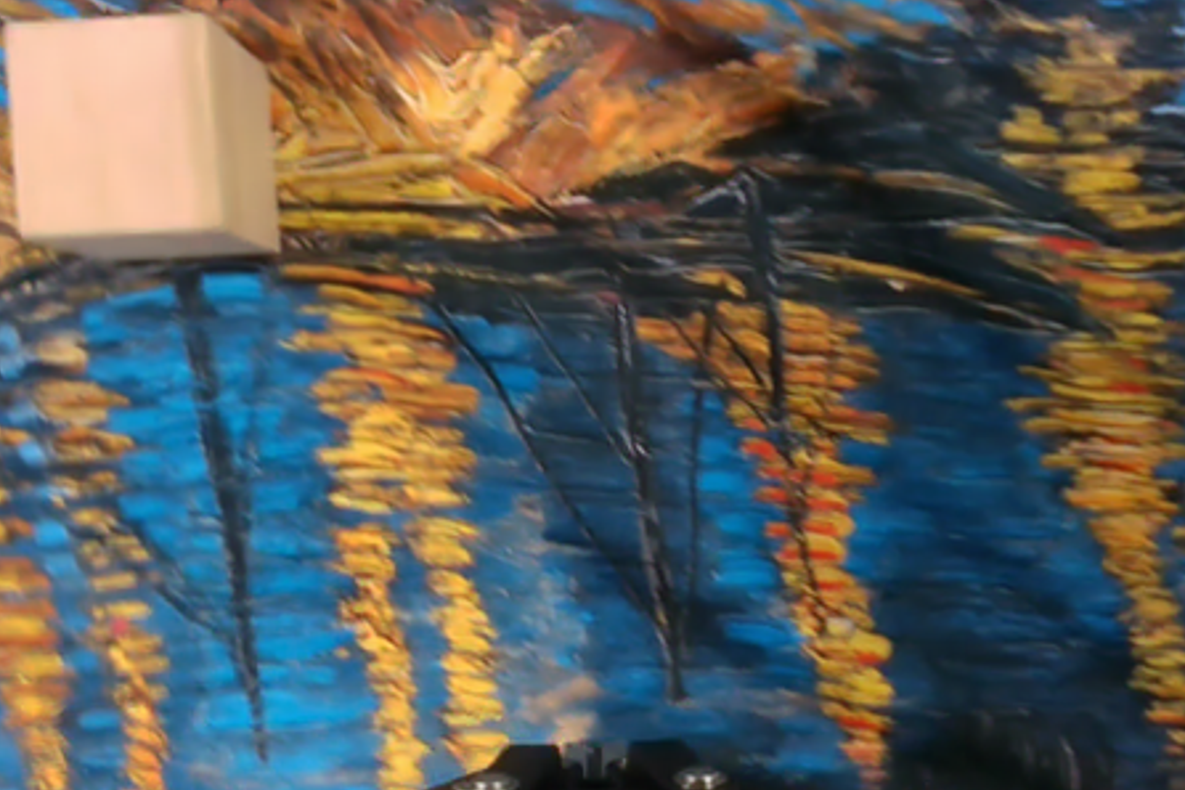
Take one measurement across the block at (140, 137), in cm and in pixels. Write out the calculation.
Physical size ≈ 7.8 cm
Edge pixels: (12, 144), (272, 130)
Size in the image = √((272 − 12)² + (144 − 130)²) = 260 px
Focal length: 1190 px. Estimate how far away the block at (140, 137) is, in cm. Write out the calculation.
Distance = focal length × physical size ÷ size in the image = 1190 × 7.8 ÷ 260 = 35.7 cm
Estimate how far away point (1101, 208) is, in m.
0.40
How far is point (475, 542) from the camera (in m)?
0.41
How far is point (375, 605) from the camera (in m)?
0.41
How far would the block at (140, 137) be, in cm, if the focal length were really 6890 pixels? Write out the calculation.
Distance = focal length × physical size ÷ size in the image = 6890 × 7.8 ÷ 260 = 206.7 cm
